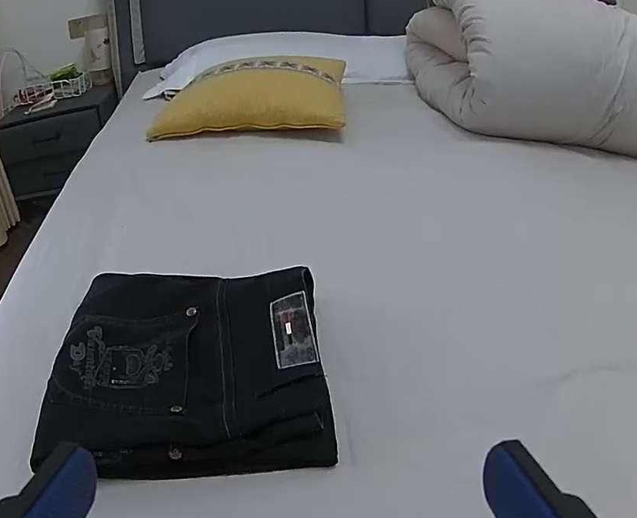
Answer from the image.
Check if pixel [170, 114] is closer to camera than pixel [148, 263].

Nope

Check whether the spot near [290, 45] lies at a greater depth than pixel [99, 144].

Yep

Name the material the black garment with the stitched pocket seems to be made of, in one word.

Denim

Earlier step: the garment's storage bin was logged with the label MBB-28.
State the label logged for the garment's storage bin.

The storage bin was logged with the label MBB-28.

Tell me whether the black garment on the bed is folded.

Yes, the black garment is folded.

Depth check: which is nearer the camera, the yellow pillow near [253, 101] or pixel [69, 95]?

The yellow pillow near [253, 101], by the look of it.

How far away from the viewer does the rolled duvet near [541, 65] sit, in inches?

I'd estimate 34.8 inches.

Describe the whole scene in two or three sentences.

A bed with a white sheet and a dark headboard fills most of the view, with a folded dark garment lying near the front. A yellow cushion and a bundled pale duvet sit toward the head of the bed. A dark nightstand holding a white wire basket stands on the left, and two blue-and-black gripper tips show at the bottom edge.

